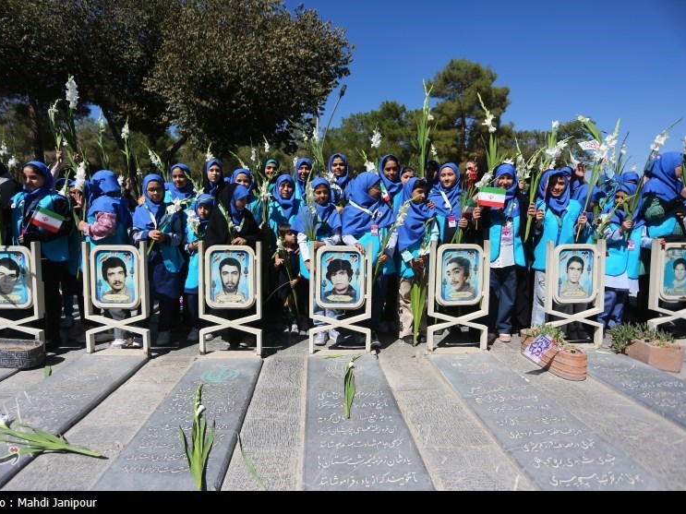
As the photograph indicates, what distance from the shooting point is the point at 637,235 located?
16.2 feet

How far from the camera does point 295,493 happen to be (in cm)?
217

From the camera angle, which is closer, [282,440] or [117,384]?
[282,440]

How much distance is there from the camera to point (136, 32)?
1282 cm

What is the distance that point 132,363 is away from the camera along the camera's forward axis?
4006 mm

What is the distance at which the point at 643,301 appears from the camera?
524 cm

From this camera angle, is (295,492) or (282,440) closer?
(295,492)

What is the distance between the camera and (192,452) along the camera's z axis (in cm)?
233

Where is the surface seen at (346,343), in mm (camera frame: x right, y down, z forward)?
(38, 945, 4693)

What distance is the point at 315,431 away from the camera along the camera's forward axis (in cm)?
276

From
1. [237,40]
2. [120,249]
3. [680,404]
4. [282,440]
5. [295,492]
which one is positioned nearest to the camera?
[295,492]

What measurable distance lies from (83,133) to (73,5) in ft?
31.0

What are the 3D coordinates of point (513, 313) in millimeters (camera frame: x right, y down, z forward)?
(2044, 675, 5204)

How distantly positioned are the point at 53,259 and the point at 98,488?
3.10 meters

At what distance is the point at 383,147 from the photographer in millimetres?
22345

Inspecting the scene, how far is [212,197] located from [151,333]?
1.85 metres

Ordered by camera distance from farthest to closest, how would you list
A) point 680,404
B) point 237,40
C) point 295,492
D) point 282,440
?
1. point 237,40
2. point 680,404
3. point 282,440
4. point 295,492

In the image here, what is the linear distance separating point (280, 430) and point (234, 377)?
99 centimetres

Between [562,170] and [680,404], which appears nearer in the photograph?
[680,404]

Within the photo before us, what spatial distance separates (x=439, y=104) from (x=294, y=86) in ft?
44.3

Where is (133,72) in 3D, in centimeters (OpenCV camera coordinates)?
(-656, -578, 1334)

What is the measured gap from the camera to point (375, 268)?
459 centimetres

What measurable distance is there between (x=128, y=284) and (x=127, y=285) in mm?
15
